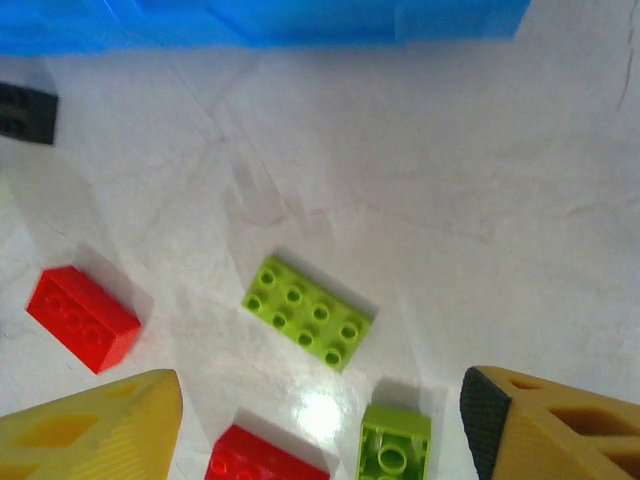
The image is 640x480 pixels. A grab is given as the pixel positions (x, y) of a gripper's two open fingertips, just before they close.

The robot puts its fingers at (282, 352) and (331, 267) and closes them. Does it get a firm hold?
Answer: Yes

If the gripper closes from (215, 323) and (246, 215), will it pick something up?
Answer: No

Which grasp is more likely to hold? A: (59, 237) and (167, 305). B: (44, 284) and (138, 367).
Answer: B

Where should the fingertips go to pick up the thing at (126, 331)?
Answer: [[55, 260], [132, 372]]

